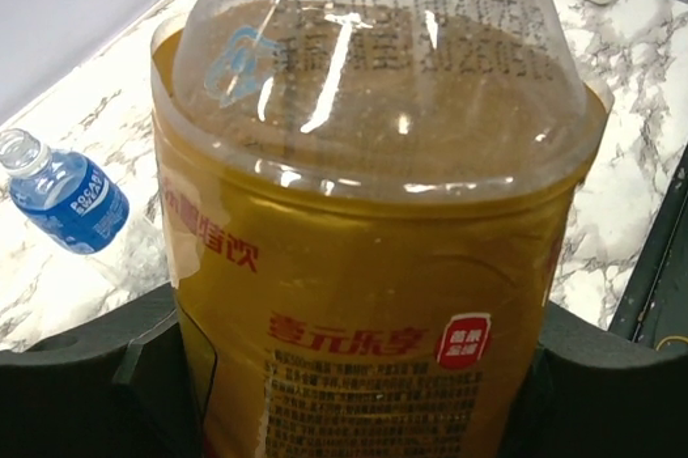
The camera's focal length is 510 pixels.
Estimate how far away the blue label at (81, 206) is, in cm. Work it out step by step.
Real size ~ 5.9 cm
Opposite edges: (51, 236), (109, 181)
Size in pixels = sqrt((109 - 51)**2 + (236 - 181)**2) = 80 px
Distance = focal length * real size / size in pixels = 510 * 5.9 / 80 = 37.6 cm
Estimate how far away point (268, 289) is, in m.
0.067
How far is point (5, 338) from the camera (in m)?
0.491
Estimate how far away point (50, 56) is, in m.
0.655
